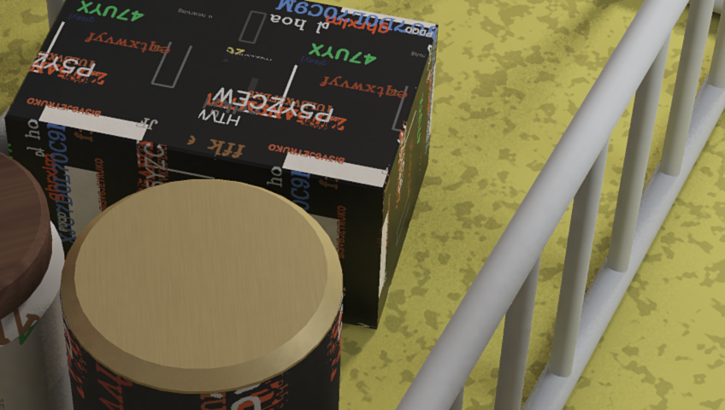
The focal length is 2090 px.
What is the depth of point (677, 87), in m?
0.68
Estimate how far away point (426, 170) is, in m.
0.73
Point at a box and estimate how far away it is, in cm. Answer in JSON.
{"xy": [237, 116], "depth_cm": 64.8}
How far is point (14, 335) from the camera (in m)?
0.56
